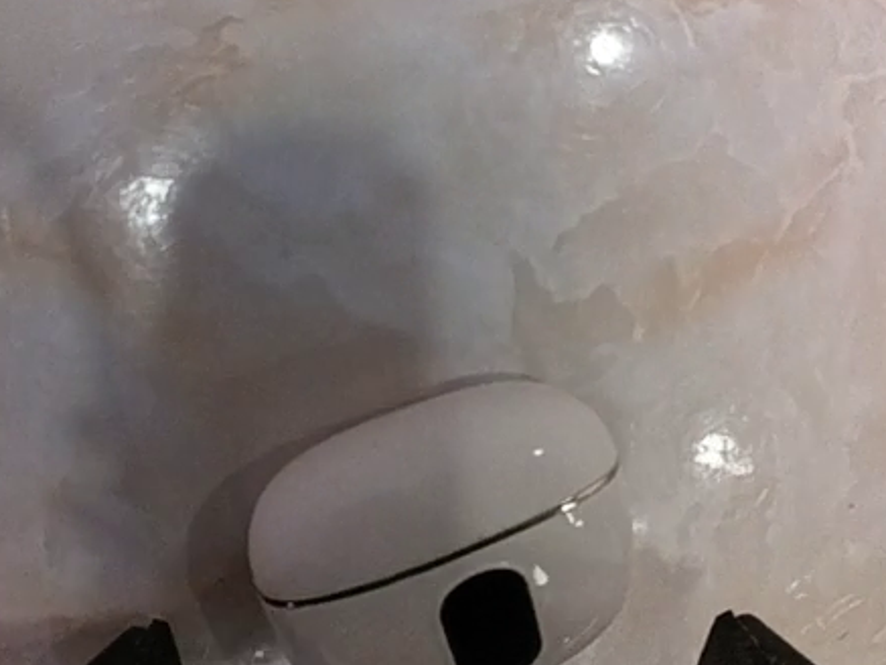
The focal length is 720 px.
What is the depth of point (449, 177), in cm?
10.4
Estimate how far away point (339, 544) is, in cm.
8.5
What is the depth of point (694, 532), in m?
0.12
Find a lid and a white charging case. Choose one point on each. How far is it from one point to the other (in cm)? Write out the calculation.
Lid: pixel (420, 483), depth ≈ 8.7 cm
White charging case: pixel (438, 554), depth ≈ 8.5 cm
Difference in the image plane ≈ 0.9 cm
Depth difference = 8.7 - 8.5 = 0.2 cm
Straight-line distance = √(difference in the image plane² + depth difference²) = √(0.9² + 0.2²) = 0.9 cm
